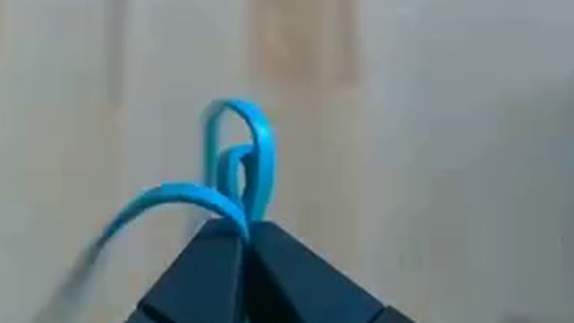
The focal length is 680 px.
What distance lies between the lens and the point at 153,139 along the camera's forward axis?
0.756 feet

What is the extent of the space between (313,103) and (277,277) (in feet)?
0.55

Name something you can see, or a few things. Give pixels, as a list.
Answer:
- blue rubber band [233, 170]

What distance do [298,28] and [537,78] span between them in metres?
0.09

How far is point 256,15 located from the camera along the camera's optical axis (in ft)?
0.83

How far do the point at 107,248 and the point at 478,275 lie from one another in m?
0.13

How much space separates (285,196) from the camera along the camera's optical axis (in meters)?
0.24

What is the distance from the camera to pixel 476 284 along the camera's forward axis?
9.54 inches

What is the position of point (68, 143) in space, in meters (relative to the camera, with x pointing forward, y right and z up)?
(0.223, -0.074, 0.006)

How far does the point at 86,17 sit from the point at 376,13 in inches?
4.27

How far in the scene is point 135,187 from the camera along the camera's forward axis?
0.22 m

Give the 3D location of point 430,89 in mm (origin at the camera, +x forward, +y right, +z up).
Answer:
(260, 51, 27)

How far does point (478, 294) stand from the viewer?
0.24m

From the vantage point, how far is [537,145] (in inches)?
10.34

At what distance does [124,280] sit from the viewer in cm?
21.5

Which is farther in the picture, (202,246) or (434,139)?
(434,139)

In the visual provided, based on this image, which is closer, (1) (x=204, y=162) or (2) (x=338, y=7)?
(1) (x=204, y=162)

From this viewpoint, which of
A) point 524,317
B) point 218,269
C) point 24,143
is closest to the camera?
point 218,269
